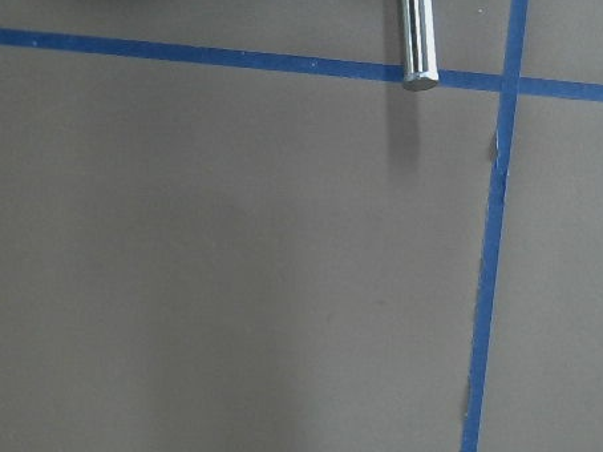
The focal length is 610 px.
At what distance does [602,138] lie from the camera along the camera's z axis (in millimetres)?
360

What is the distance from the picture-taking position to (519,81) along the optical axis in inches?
14.32

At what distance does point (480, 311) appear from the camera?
0.365 meters

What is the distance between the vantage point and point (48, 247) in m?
0.386

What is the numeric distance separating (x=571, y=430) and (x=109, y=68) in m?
0.356

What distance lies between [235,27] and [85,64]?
9.4 centimetres

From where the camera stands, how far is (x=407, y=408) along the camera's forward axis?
368mm

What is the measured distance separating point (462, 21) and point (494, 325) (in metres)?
0.183

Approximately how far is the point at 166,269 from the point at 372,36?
0.188m

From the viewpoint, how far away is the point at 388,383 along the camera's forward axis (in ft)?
1.212

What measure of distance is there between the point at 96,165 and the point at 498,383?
0.914 feet

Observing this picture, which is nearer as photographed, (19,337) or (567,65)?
(567,65)

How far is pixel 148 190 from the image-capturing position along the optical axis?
0.381 m

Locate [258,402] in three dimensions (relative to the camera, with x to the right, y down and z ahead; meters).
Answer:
(-0.026, 0.108, 0.376)

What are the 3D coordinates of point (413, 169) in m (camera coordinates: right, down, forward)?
(0.068, -0.034, 0.369)

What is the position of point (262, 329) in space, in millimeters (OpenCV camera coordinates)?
(-24, 63, 376)

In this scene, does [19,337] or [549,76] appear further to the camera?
[19,337]

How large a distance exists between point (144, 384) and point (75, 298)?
0.068 m

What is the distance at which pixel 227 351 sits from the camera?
1.238 ft

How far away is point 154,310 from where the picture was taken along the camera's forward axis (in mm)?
381
